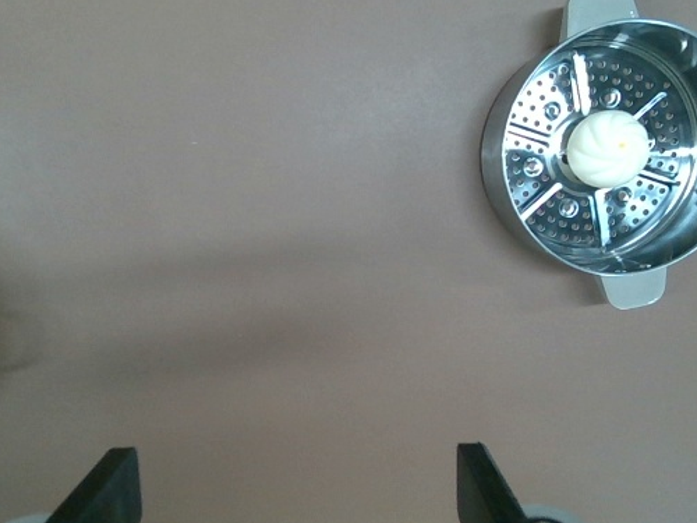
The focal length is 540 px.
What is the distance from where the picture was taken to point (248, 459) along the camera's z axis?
628 millimetres

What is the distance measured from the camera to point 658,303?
60.4cm

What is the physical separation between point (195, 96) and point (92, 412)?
0.38m

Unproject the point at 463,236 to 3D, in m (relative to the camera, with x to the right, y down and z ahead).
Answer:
(0.124, -0.027, 0.587)

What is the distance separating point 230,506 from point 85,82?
0.51m

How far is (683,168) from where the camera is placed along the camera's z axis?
56.6 cm

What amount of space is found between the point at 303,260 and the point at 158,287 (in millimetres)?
164

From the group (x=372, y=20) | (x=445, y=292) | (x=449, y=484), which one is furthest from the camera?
(x=449, y=484)

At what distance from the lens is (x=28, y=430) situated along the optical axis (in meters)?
0.62

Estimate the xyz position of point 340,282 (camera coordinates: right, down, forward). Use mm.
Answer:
(-9, 23, 594)

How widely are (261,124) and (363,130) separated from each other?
0.352 ft

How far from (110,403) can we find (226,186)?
28.6 centimetres

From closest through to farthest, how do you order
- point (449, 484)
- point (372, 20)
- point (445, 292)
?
1. point (372, 20)
2. point (445, 292)
3. point (449, 484)

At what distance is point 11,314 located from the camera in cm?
59.5

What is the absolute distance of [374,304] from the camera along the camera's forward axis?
59.9cm

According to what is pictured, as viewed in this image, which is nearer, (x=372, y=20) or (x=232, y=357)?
(x=372, y=20)

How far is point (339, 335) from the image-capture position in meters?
0.60

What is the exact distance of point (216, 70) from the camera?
1.819 ft

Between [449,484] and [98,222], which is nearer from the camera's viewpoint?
[98,222]

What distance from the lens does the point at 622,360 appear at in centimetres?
61.4

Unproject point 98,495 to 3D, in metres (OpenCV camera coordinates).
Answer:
(-0.057, 0.054, 0.122)

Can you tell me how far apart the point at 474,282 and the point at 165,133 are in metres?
0.37
